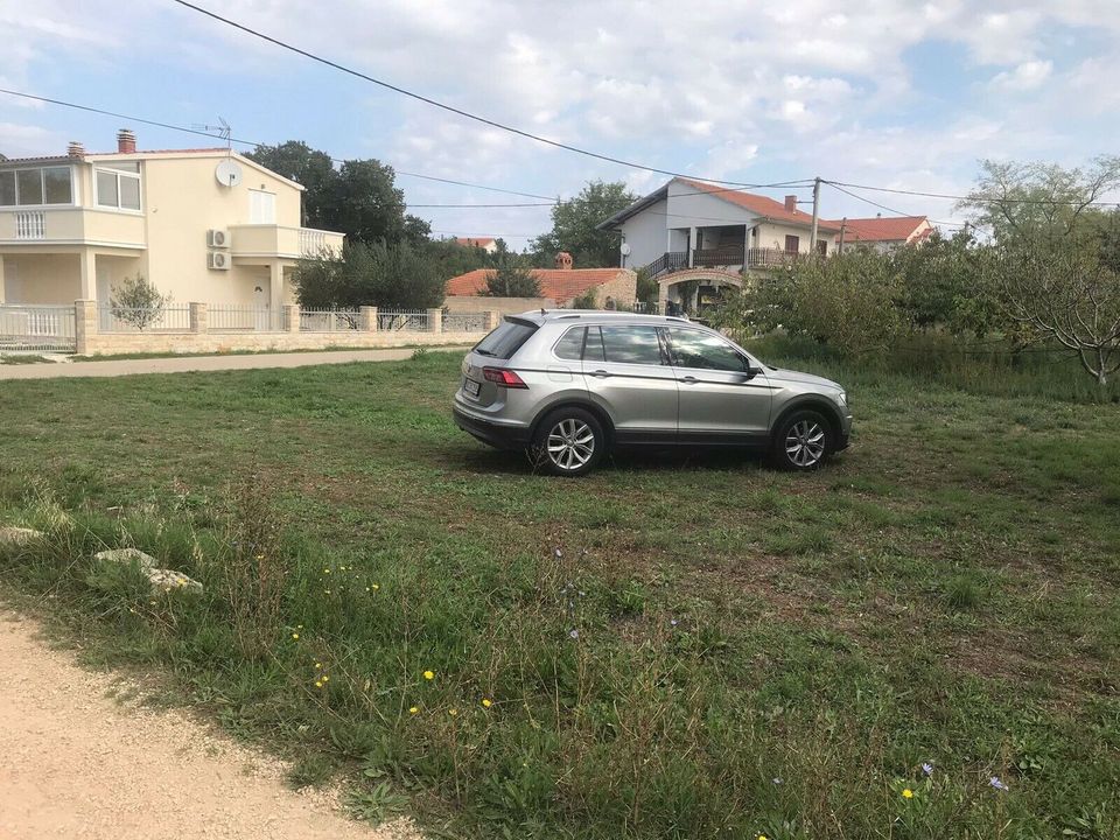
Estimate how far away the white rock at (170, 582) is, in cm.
452.7
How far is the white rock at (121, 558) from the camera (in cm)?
480.9
